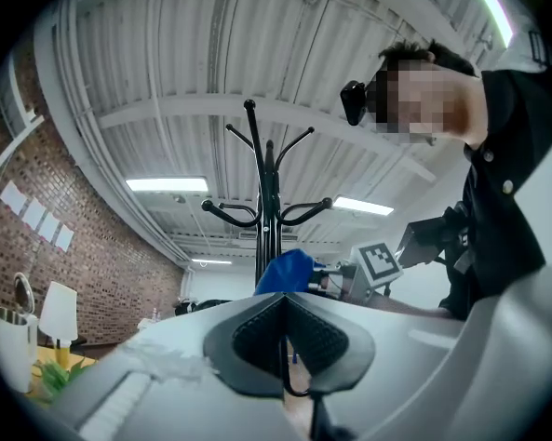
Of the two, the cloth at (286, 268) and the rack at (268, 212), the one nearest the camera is the cloth.
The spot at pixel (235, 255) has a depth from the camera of five hundred eight centimetres.
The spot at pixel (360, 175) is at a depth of two hundred thirteen centimetres.
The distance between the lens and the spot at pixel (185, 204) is two hundred forty centimetres.
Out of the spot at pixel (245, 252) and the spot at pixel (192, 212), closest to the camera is the spot at pixel (192, 212).
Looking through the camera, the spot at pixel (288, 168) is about two hundred ten centimetres away.
